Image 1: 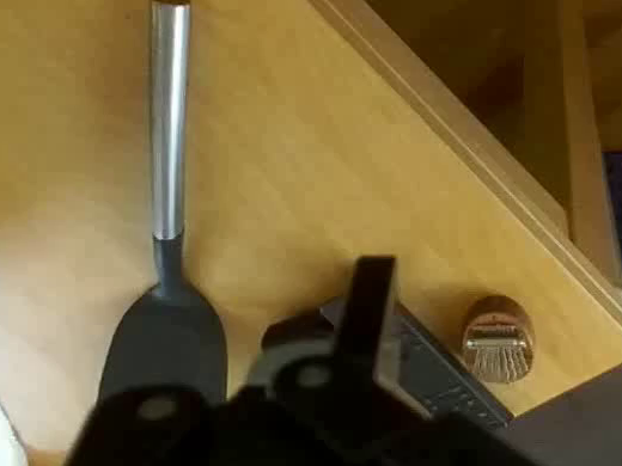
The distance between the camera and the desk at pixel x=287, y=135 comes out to 56.1 centimetres.
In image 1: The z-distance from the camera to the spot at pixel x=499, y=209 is 56.5 centimetres.
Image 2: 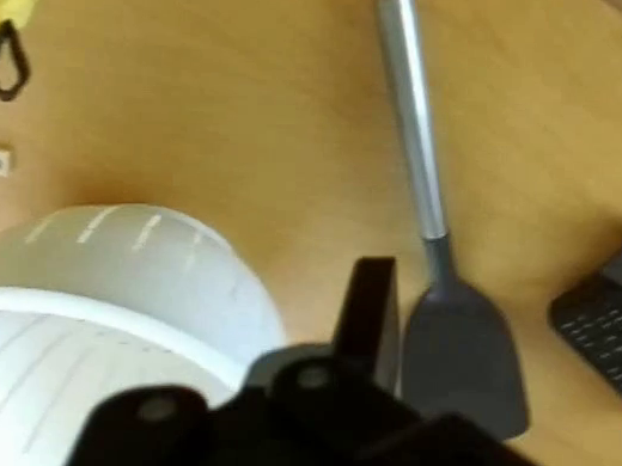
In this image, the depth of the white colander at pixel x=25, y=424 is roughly 63.1 centimetres.
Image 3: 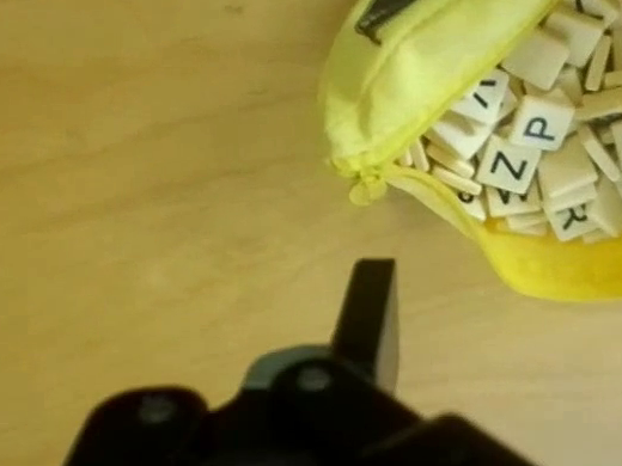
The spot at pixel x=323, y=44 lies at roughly 30.9 centimetres from the camera.
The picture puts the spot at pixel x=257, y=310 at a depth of 37.1 centimetres.
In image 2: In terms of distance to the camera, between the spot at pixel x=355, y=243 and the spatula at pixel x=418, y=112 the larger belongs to the spot at pixel x=355, y=243.
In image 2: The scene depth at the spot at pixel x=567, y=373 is 64.7 centimetres.
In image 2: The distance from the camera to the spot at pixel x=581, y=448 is 70.2 centimetres.
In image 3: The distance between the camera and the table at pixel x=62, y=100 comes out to 33.5 centimetres.
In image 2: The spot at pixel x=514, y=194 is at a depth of 54.9 centimetres.
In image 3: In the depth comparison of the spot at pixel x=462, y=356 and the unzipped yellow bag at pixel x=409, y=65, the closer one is the unzipped yellow bag at pixel x=409, y=65.
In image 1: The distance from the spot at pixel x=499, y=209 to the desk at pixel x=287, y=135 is 14.5 centimetres.
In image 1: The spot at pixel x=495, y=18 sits 129.7 centimetres from the camera.
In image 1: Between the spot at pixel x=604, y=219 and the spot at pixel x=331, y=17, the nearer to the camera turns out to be the spot at pixel x=331, y=17.
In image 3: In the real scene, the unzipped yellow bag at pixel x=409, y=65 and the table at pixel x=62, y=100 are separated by 13.9 centimetres, point to point.
